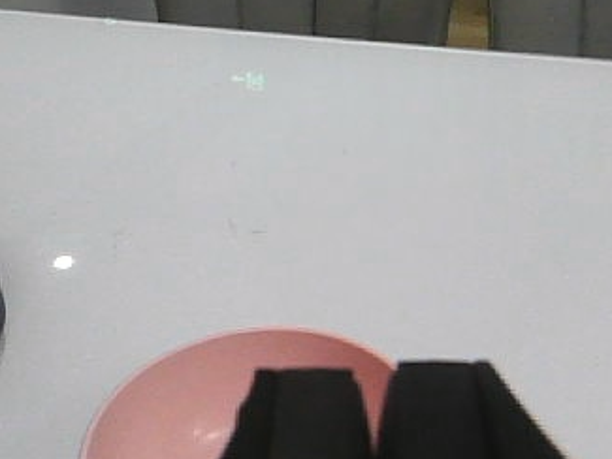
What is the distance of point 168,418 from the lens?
1.356ft

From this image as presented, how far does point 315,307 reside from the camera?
21.48 inches

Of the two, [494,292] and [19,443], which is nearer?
[19,443]

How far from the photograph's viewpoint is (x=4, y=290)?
22.54 inches

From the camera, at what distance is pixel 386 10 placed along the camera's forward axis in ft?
4.41

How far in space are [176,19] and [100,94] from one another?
595 millimetres

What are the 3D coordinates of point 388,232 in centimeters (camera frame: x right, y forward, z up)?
(5.5, 61.7, -0.2)

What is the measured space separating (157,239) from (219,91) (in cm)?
27.0

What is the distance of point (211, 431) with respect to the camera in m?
0.42

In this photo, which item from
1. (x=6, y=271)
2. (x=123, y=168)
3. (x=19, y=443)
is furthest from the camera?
(x=123, y=168)

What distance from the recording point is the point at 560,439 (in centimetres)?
44.3

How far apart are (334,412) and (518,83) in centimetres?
77.9

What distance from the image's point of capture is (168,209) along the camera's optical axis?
2.146 feet

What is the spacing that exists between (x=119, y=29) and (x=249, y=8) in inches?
18.11

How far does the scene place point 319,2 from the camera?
143.2 centimetres

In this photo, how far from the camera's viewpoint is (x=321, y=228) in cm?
62.6

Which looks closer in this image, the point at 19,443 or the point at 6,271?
the point at 19,443

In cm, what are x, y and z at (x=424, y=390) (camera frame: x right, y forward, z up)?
(1.4, 10.7, -1.9)

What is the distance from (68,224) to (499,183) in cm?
30.6

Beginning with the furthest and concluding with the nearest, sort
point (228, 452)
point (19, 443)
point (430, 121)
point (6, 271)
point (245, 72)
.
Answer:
point (245, 72) > point (430, 121) > point (6, 271) > point (19, 443) > point (228, 452)

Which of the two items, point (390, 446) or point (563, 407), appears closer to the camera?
point (390, 446)

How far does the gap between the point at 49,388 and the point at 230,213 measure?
0.20 meters

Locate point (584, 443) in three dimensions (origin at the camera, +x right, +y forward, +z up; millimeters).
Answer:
(132, 440, -101)
